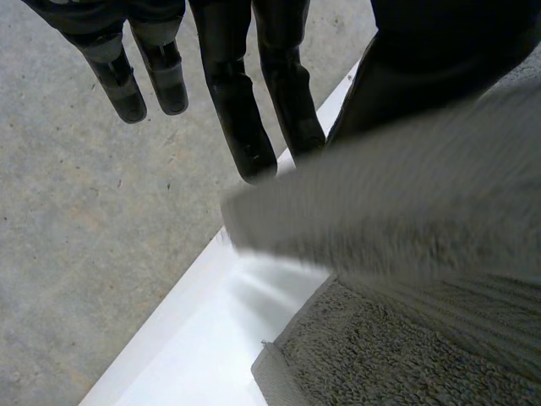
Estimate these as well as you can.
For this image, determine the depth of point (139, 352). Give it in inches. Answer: The depth is 15.4 inches.
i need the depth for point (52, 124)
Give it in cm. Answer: 42.5 centimeters.
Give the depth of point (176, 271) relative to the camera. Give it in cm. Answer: Maybe 48.5 centimeters.
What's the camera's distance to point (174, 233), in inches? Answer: Estimated at 19.1 inches.
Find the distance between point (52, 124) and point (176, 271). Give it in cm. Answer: 25.4 centimeters
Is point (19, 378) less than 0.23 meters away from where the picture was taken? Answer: No
